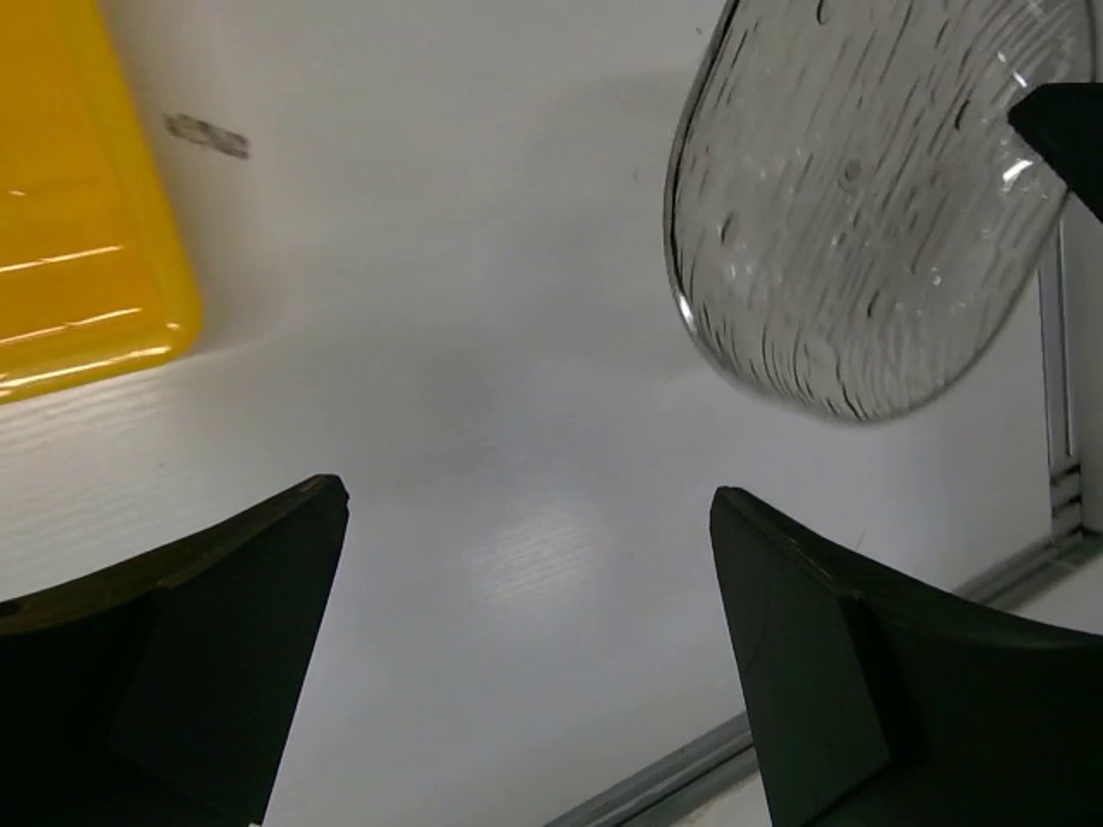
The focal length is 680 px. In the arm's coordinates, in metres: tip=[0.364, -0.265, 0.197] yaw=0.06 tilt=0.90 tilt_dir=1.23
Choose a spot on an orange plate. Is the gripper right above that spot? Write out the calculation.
Orange plate: pixel (97, 288)
Spot straight below the gripper: (361, 427)
Gap right in the picture ≈ -0.102 m
Gap up in the picture ≈ 0.057 m
Picture right, in the arm's axes = (cos(yaw), sin(yaw)) = (cos(0.06), sin(0.06)) = (0.998, 0.060)
Picture up, in the arm's axes = (-sin(yaw), cos(yaw)) = (-0.060, 0.998)
Move = gap right × picture right + gap up × picture up = -0.102 × (0.998, 0.060) + 0.057 × (-0.060, 0.998) = (-0.105, 0.051) m
Goal = tip + move = (0.364, -0.265) + (-0.105, 0.051) = (0.259, -0.214) m
Length of the move = √((-0.105)² + 0.051²) = 0.117 m
Lined up (within 0.02 m)? 0.117 ≥ 0.02, so no
